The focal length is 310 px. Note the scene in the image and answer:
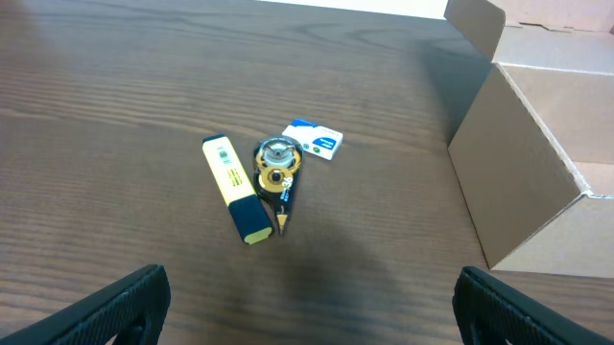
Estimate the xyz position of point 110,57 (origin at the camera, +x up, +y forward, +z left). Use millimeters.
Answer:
(149, 394, 253)

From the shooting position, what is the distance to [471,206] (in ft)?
0.89

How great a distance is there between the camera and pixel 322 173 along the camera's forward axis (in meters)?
0.29

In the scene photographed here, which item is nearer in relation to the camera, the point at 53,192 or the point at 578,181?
the point at 578,181

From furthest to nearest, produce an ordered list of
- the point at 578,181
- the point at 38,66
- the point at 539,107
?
1. the point at 38,66
2. the point at 539,107
3. the point at 578,181

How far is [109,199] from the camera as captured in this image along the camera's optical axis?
254 millimetres

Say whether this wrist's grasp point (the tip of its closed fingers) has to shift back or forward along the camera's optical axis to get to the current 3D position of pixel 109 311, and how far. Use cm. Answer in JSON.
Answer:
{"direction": "back", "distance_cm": 2.6}

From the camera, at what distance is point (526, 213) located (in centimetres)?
20.4

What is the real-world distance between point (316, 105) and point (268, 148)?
0.10m

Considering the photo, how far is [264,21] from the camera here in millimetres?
494

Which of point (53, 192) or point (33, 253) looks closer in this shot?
point (33, 253)

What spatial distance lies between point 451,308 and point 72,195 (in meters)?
0.31

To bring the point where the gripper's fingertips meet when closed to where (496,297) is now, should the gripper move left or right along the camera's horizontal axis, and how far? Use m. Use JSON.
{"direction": "right", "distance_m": 0.046}

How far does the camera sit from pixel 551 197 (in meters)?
0.18

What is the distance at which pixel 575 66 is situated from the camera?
26.2cm

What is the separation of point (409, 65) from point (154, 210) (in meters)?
0.37

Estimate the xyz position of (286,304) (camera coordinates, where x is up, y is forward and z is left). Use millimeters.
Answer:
(-89, 211, 15)

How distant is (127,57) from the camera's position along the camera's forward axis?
39.7cm

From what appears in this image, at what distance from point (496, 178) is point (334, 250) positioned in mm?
135

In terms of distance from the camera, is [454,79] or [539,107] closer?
[539,107]

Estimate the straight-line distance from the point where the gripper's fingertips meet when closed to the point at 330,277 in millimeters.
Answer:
138

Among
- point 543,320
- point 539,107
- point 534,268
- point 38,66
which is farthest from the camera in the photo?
point 38,66

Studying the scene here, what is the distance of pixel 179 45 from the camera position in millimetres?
425

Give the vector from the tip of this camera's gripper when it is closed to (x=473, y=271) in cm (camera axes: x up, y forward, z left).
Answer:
(0.6, -0.7, -4.8)

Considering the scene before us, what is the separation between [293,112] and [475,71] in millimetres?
281

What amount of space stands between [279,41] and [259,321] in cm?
38.2

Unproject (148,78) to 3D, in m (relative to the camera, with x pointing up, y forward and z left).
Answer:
(0.114, 0.371, 0.193)
